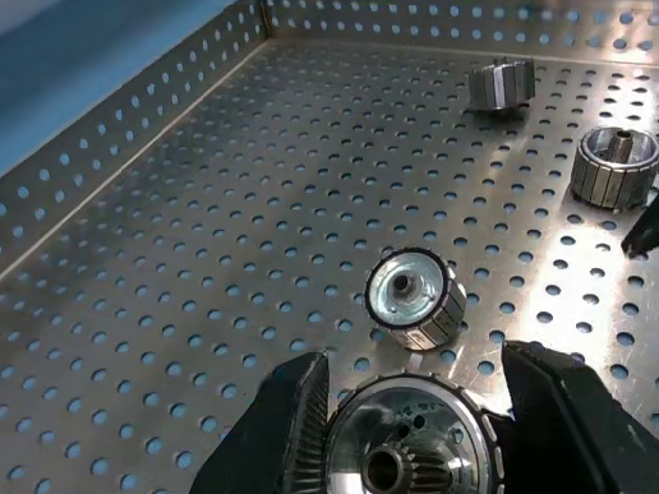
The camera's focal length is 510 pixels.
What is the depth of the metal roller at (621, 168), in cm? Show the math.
Physical size ≈ 3.7 cm
Edge pixels: (575, 158), (654, 176)
Size in pixels = √((654 − 575)² + (176 − 158)²) = 81 px
Distance from the camera = focal length × physical size ÷ size in pixels = 510 × 3.7 ÷ 81 = 23.3 cm
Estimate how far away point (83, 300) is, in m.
0.261
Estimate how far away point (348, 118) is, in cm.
32.7
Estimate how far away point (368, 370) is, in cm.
21.0
